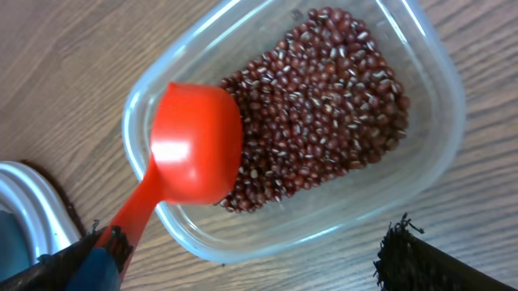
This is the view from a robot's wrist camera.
sideways offset the red scoop vs gripper
In cm, please. Count right as positive.
Answer:
-2.8
Does reaching the bowl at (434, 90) mean moving the hand left or right?
Answer:
right
Approach-axis distance from fingertips to the red scoop, please. In cm, please.
Answer:
4.2
